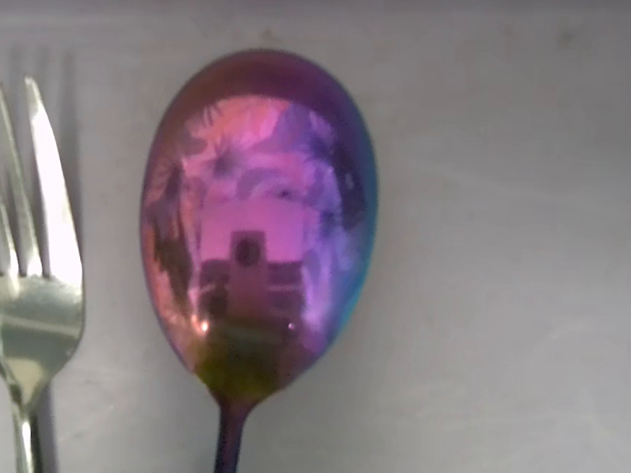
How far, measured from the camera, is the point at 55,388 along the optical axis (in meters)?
0.09

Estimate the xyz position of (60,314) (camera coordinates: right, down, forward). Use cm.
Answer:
(-5.1, 1.5, 8.9)

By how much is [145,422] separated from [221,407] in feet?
0.07

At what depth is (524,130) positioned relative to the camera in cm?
9.6

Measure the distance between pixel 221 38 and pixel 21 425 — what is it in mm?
83

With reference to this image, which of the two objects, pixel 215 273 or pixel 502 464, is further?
pixel 502 464

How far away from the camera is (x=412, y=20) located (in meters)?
0.09

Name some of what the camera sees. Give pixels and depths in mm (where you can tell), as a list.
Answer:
- white-handled fork (22, 275): 87 mm
- iridescent spoon (257, 214)

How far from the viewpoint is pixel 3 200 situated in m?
0.09

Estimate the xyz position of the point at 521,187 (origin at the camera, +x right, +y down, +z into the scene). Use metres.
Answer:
(0.036, -0.008, 0.097)

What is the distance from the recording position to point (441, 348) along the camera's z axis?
10.0cm

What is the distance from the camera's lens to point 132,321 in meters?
0.09

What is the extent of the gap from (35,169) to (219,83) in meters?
0.04

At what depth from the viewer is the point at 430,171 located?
0.10 metres

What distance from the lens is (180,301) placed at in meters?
0.08

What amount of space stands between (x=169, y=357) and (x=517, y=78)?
79 mm
